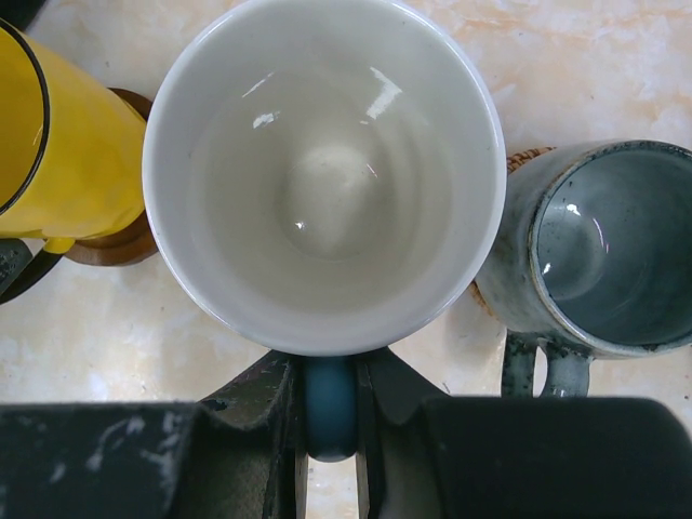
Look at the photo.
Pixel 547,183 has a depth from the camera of 158 millimetres.
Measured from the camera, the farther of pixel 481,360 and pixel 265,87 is pixel 481,360.
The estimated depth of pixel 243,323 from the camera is 98 millimetres.
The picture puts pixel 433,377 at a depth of 251 millimetres.
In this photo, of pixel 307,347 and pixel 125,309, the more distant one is pixel 125,309.
